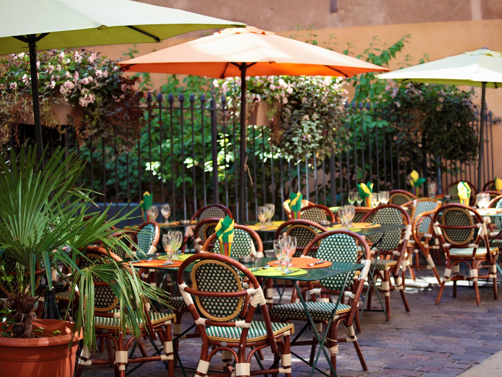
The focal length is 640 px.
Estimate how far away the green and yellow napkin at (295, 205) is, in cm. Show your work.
Opposite edges: (298, 191), (294, 219)
Real size: about 27.3 cm
Apparent size = sqrt((298 - 294)^2 + (219 - 191)^2) = 28 px
Depth = focal length * real size / apparent size = 640 * 27.3 / 28 = 624.0 cm
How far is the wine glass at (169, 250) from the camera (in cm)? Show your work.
Opposite edges: (168, 233), (168, 265)
Real size: about 21.9 cm
Apparent size = 265 - 233 = 32 px
Depth = focal length * real size / apparent size = 640 * 21.9 / 32 = 438.0 cm
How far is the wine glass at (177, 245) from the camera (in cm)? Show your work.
Opposite edges: (173, 230), (177, 259)
Real size: about 20.6 cm
Apparent size = sqrt((177 - 173)^2 + (259 - 230)^2) = 29 px
Depth = focal length * real size / apparent size = 640 * 20.6 / 29 = 454.6 cm
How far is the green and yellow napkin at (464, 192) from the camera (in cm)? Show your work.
Opposite edges: (463, 181), (465, 204)
Real size: about 27.3 cm
Apparent size = sqrt((465 - 463)^2 + (204 - 181)^2) = 23 px
Depth = focal length * real size / apparent size = 640 * 27.3 / 23 = 759.7 cm
